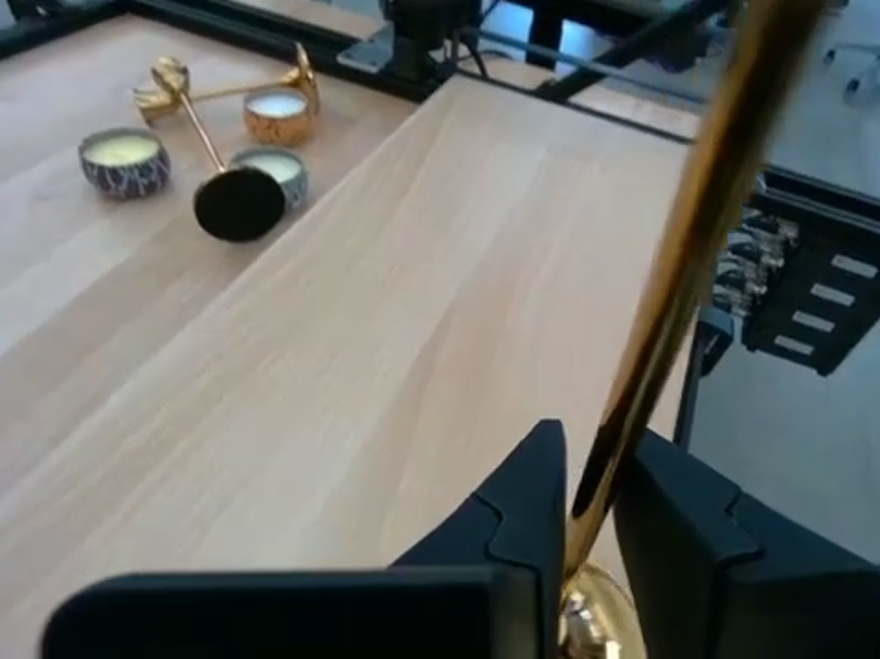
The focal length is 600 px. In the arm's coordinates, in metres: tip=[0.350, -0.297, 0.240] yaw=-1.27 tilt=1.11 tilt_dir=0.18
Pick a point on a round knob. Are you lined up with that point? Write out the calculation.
Round knob: pixel (596, 619)
Spot straight below the gripper: (484, 612)
Error right in the image ≈ 0.033 m
Error up in the image ≈ -0.002 m
Image right, in the arm's axes = (cos(yaw), sin(yaw)) = (cos(-1.27), sin(-1.27)) = (0.296, -0.955)
Image up, in the arm's axes = (-sin(yaw), cos(yaw)) = (0.955, 0.296)
Move = error right × image right + error up × image up = 0.033 × (0.296, -0.955) + (-0.002) × (0.955, 0.296) = (0.008, -0.032) m
Goal = tip + move = (0.350, -0.297) + (0.008, -0.032) = (0.358, -0.329) m
Length of the move = √(0.008² + (-0.032)²) = 0.033 m
Lined up (within 0.02 m)? 0.033 ≥ 0.02, so no
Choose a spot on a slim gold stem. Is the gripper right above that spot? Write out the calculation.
Slim gold stem: pixel (618, 430)
Spot straight below the gripper: (484, 612)
Error right in the image ≈ -0.002 m
Error up in the image ≈ -0.012 m, ignoring height (the point only appears above the landing spot because of the viewpoint)
Image right, in the arm's axes = (cos(yaw), sin(yaw)) = (cos(-1.27), sin(-1.27)) = (0.296, -0.955)
Image up, in the arm's axes = (-sin(yaw), cos(yaw)) = (0.955, 0.296)
Move = error right × image right + error up × image up = -0.002 × (0.296, -0.955) + (-0.012) × (0.955, 0.296) = (-0.012, -0.002) m
Goal = tip + move = (0.350, -0.297) + (-0.012, -0.002) = (0.338, -0.299) m
Length of the move = √((-0.012)² + (-0.002)²) = 0.012 m
Lined up (within 0.02 m)? 0.012 < 0.02, so yes
